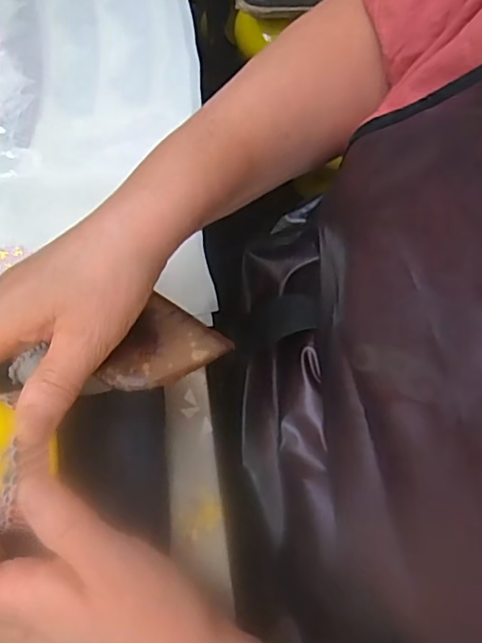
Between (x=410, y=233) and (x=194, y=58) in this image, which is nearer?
(x=410, y=233)

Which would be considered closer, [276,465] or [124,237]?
[124,237]

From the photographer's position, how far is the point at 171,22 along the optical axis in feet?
1.455

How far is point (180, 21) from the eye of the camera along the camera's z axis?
1.453 ft

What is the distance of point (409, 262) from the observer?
0.768 feet

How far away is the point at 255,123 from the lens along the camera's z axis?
288mm

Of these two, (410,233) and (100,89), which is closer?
(410,233)

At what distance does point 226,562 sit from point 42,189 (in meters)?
0.281

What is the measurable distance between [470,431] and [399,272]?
0.064 metres

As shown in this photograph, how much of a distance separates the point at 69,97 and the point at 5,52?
0.241 ft

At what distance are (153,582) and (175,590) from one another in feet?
0.035

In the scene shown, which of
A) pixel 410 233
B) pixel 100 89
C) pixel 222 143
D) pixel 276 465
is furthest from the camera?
pixel 100 89

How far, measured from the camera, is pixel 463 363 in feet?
0.725

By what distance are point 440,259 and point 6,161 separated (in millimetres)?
318

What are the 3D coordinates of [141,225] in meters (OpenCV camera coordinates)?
(-0.048, -0.046, 0.252)

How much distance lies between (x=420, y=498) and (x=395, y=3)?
242 mm

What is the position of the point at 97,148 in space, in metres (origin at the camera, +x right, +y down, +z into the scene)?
(-0.113, -0.137, 0.404)

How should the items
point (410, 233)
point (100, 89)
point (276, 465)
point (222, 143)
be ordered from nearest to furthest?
point (410, 233) → point (222, 143) → point (276, 465) → point (100, 89)

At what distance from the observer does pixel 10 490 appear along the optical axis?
242 millimetres

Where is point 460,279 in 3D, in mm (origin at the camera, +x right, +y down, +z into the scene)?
(79, -18, 220)

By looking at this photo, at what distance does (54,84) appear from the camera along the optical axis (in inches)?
16.24

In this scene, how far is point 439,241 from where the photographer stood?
0.224m

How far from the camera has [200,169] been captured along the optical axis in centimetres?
26.6
